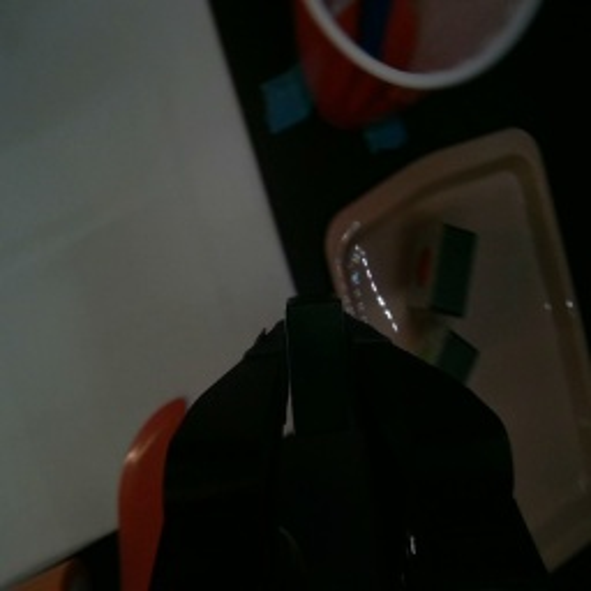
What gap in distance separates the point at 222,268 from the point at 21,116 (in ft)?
0.433

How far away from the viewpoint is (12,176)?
20.8 cm

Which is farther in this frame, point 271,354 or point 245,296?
point 245,296

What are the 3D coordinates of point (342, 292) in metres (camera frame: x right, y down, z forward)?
(0.027, -0.002, 0.219)

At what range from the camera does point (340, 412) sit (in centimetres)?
10.9

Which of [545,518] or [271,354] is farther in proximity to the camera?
[545,518]

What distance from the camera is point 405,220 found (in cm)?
23.0

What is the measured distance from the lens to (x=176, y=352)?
0.220 meters

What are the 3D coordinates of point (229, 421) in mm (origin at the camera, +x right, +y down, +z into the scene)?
(-15, 21, 80)

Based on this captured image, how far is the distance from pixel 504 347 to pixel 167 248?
0.224 metres

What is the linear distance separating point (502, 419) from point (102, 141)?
28.7 cm

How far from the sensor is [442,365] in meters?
0.198

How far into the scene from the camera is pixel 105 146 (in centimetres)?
21.2

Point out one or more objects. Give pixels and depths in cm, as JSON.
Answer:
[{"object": "pink tray", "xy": [497, 208], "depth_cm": 23.6}]

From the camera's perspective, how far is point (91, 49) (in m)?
0.209

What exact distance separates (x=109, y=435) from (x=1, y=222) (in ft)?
0.368

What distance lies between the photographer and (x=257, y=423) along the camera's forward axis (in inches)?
3.14

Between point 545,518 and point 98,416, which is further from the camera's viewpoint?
point 545,518
